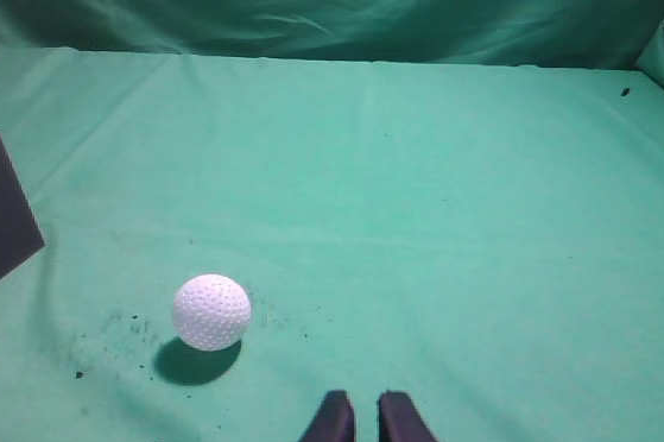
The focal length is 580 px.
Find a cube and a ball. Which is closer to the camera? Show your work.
Cube: at (0, 209), depth ≈ 34.1 cm
Ball: at (212, 313), depth ≈ 28.2 cm
Depths: 28.2 < 34.1
Answer: ball
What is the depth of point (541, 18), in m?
0.640
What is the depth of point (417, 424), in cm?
9.9
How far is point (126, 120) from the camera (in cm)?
53.4
